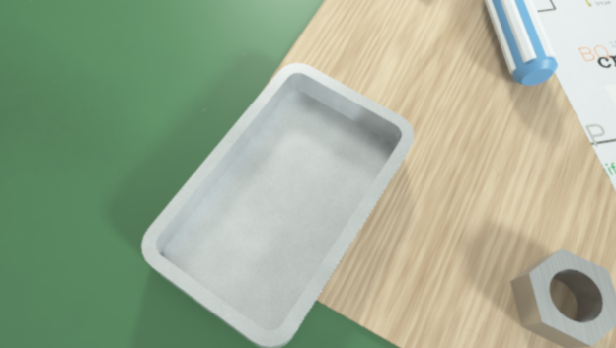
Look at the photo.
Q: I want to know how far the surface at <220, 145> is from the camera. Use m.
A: 0.206
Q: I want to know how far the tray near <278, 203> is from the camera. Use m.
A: 0.214
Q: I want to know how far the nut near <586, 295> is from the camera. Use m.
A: 0.201
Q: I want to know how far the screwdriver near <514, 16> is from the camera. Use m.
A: 0.244
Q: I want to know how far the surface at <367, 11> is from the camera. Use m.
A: 0.266
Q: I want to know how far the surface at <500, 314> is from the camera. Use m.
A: 0.204
